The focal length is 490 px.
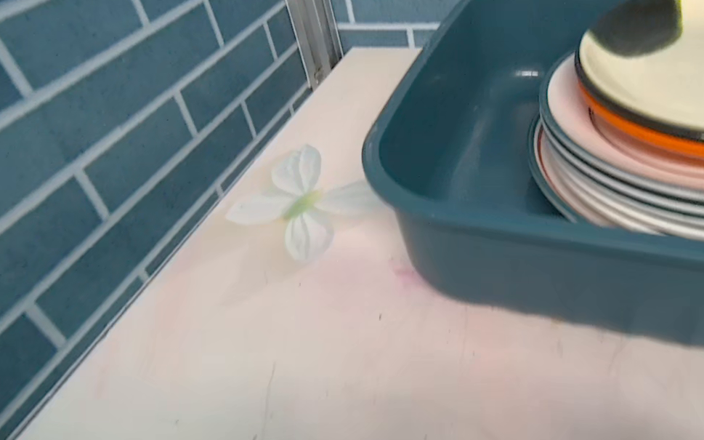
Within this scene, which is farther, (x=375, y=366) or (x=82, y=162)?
(x=82, y=162)

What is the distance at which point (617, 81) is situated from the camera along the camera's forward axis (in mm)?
242

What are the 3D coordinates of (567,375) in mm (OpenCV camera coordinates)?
(92, 62, 196)

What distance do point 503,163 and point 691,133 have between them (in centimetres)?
12.4

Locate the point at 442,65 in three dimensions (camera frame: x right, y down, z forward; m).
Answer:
(0.056, -0.087, 0.288)

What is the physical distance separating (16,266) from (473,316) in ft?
0.83

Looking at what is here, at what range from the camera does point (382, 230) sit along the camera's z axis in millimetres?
292

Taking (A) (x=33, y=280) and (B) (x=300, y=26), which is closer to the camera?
(A) (x=33, y=280)

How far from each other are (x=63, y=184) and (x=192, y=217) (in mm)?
105

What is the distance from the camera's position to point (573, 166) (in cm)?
22.8

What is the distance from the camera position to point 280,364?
9.55 inches

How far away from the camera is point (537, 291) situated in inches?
7.52

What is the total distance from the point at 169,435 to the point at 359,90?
28.4cm

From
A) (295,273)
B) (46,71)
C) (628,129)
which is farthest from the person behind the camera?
(46,71)

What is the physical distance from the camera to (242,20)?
17.58 inches

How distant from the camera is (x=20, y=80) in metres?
0.30

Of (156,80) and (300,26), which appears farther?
(300,26)

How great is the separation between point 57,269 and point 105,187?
5.4 centimetres

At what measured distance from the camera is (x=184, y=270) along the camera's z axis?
1.011 ft

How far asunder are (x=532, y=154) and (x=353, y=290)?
125 mm

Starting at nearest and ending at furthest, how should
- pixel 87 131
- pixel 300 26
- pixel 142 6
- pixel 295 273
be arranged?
pixel 295 273 < pixel 87 131 < pixel 142 6 < pixel 300 26

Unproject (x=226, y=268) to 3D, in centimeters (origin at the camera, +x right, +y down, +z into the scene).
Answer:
(-6.8, 2.6, 30.1)

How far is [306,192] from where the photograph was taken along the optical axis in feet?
1.10
